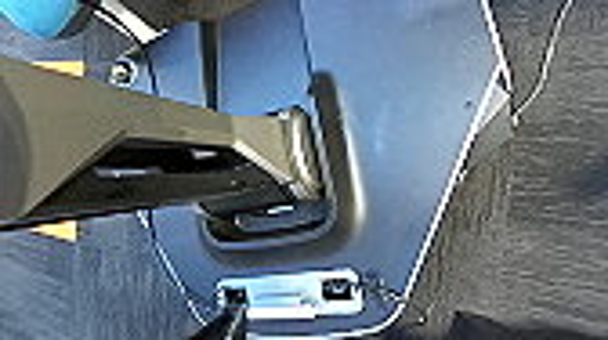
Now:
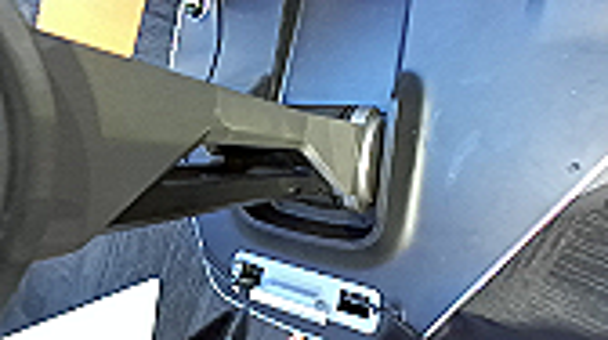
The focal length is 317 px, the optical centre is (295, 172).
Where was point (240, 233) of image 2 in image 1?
[215, 262]
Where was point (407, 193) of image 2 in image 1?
[348, 172]
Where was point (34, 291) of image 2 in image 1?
out of view
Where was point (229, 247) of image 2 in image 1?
[209, 281]
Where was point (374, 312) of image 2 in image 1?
[356, 290]
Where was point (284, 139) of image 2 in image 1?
[209, 136]
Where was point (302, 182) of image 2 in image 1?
[243, 176]
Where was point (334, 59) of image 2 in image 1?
[257, 82]
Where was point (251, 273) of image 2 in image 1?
[237, 296]
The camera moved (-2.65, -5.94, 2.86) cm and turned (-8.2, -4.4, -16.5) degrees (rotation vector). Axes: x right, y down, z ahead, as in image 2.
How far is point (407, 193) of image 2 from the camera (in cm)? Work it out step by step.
In image 1: (348, 172)
Lens distortion: small
With the camera's turn undone = (348, 172) rotated by (8.2, 4.4, 16.5) degrees = (378, 146)
Disparity in y = 146 - 193 = -47 px
Pixels from centre = 146 - 172 = -26 px
Depth = (focal length * move down - pixels from centre * move ahead) / disparity = (317 * (-5.94) - (-26) * 2.86) / (-47) = (-1882.98 - (-74.36)) / (-47) = -1808.62 / (-47) = 38.5 cm
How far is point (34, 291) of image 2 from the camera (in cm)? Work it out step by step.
In image 1: out of view, so can't triangulate
Depth by eye: about 135.5 cm
